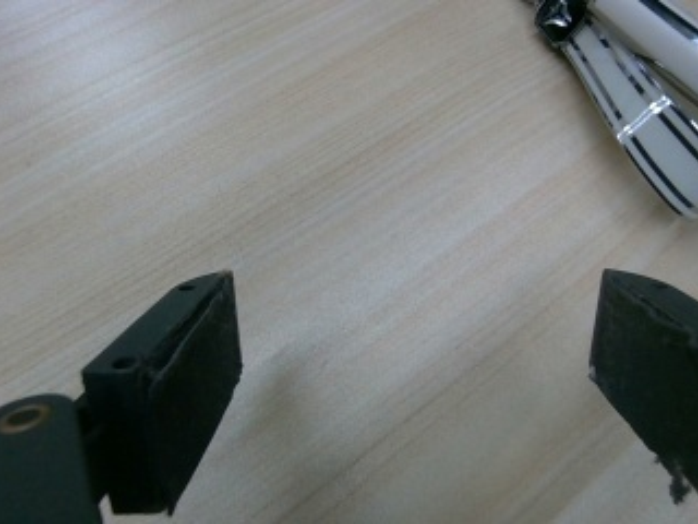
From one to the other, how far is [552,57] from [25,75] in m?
0.18

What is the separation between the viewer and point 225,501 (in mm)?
102

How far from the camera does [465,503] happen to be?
99 mm

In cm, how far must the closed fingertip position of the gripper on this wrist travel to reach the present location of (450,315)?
1.3

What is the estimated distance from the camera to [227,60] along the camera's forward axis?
0.17 m

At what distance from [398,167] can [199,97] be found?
0.07 m

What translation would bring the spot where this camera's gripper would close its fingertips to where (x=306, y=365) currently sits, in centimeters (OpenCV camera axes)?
(-2.8, 1.9, 0.3)

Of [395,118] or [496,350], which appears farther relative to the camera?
[395,118]

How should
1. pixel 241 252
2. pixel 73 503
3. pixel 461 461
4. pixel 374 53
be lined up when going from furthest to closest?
pixel 374 53, pixel 241 252, pixel 461 461, pixel 73 503

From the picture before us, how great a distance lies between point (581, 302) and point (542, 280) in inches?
0.44

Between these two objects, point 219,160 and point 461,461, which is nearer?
point 461,461

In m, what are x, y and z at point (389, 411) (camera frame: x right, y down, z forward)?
(0.009, 0.035, 0.109)

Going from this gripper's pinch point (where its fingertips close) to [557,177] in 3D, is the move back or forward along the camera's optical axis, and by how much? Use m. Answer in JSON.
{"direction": "forward", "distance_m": 0.025}

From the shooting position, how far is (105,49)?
0.17 m

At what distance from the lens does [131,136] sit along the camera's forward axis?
0.498ft

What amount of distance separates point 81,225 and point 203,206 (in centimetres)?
3.4

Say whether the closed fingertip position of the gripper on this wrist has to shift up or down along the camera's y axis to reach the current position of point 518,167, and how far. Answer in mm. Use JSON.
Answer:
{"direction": "up", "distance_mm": 35}

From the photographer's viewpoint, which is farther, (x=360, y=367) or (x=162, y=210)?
(x=162, y=210)

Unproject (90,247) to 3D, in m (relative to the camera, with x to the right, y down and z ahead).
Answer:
(-0.071, -0.004, 0.134)

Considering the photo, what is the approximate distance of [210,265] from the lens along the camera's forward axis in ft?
0.42

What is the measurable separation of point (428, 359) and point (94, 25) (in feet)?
0.56

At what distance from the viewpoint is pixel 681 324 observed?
6.7 cm

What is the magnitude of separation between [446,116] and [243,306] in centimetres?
8.6

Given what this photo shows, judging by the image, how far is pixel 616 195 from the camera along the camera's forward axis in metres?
0.13

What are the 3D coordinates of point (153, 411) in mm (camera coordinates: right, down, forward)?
(-26, 20, 64)

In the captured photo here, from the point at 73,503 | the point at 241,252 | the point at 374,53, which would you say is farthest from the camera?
the point at 374,53

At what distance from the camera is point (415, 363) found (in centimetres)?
11.4
